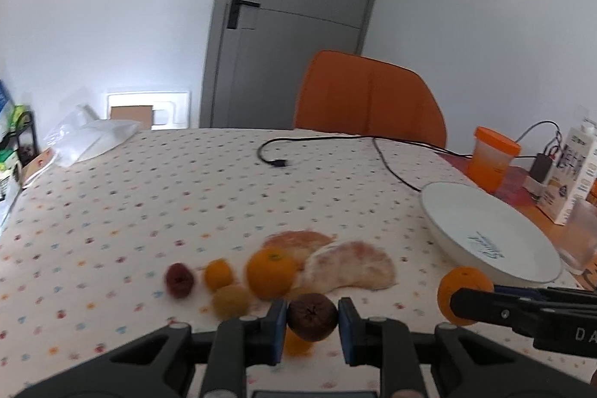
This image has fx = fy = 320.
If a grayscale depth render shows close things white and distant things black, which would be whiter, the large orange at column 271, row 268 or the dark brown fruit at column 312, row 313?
the dark brown fruit
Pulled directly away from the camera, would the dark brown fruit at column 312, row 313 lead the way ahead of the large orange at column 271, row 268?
no
